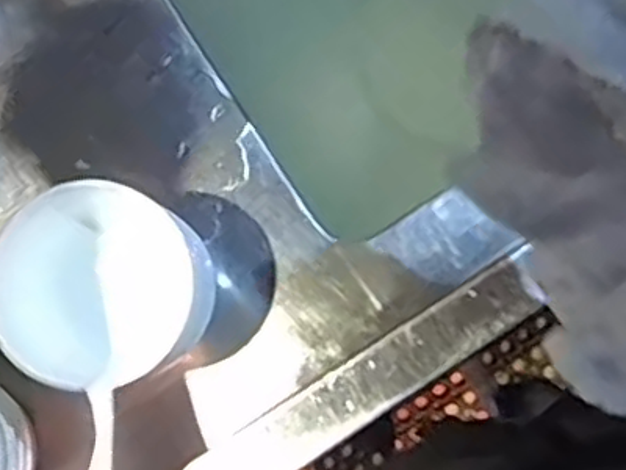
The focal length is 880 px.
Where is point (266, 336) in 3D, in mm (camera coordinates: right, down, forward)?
(-31, 66, 586)

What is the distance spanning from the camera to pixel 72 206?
0.492 meters

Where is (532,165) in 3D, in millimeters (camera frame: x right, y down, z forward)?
(97, -31, 387)

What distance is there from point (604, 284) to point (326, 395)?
19.7cm

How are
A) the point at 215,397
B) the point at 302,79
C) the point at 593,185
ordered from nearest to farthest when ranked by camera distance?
1. the point at 593,185
2. the point at 215,397
3. the point at 302,79

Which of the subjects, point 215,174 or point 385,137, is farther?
point 385,137

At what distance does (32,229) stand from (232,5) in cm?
43.7

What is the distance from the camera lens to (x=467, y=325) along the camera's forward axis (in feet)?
1.760

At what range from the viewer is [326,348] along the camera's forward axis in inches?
22.93

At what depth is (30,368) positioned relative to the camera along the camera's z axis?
44.9 cm

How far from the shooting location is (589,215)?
1.264ft

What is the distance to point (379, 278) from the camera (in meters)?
0.590

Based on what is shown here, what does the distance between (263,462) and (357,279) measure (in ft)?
0.451

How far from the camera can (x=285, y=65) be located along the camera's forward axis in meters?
0.860

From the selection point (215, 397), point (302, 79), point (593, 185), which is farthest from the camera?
point (302, 79)

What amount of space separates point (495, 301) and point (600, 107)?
202 mm

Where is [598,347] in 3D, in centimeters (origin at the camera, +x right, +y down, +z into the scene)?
(11.6, 4.5, 36.2)

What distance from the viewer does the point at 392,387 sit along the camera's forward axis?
0.528 metres

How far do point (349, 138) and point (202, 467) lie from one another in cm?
43.5

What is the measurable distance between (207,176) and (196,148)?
24mm

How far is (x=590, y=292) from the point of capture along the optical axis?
39.7 centimetres

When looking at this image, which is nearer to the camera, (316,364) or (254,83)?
(316,364)
